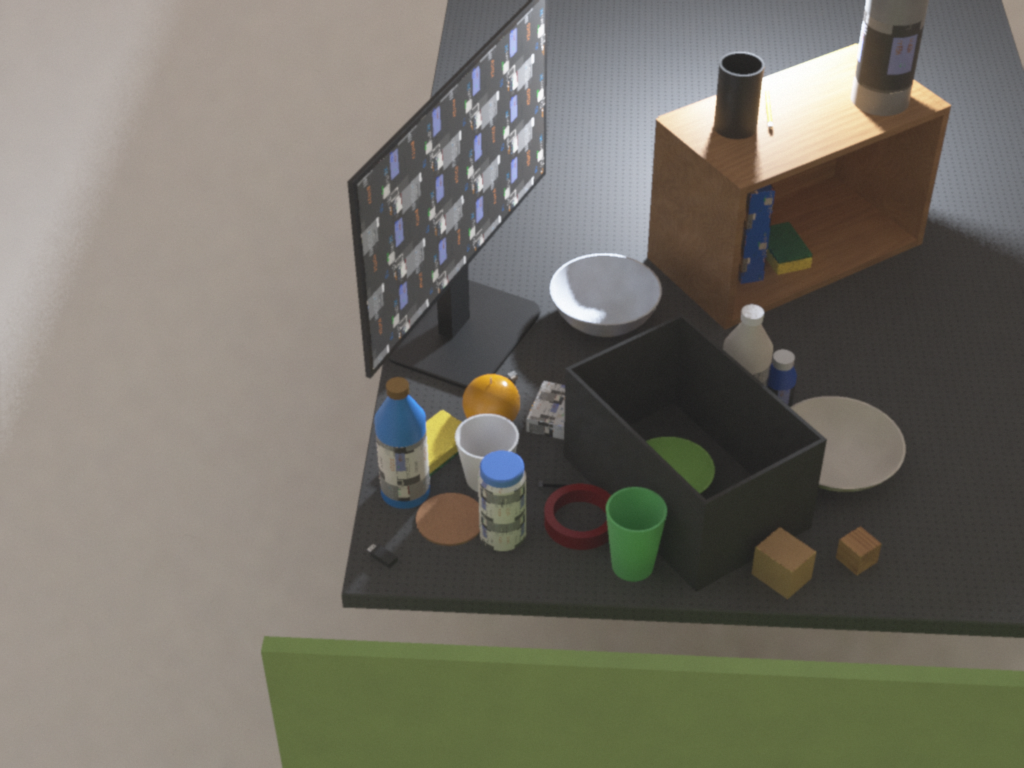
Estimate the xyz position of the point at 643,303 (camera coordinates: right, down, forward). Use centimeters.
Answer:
(20.4, -12.5, 249.7)

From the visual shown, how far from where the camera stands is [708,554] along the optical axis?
206.4 centimetres

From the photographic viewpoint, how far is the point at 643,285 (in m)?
2.51

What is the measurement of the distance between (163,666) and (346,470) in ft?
1.84

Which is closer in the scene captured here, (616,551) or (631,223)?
(616,551)

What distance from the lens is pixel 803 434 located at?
82.64 inches

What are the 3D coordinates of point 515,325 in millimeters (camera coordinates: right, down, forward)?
(5, -90, 2477)

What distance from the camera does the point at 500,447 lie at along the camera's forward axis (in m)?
2.25

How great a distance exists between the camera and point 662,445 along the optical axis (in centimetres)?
226.8

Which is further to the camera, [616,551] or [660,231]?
[660,231]

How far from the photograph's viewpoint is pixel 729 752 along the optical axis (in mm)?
1714

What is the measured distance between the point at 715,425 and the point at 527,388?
0.955 ft

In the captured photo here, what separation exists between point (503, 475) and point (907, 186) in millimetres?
941

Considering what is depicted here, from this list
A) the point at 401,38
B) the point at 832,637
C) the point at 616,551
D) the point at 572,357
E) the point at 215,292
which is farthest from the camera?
the point at 401,38

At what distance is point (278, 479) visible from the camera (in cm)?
319.6

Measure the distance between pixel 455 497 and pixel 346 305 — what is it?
4.693 feet

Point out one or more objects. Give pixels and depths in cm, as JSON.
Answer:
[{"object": "monitor", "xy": [452, 212], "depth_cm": 228.2}, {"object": "cube", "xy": [858, 550], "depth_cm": 210.2}]

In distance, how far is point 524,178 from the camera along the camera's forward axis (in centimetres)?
248.4
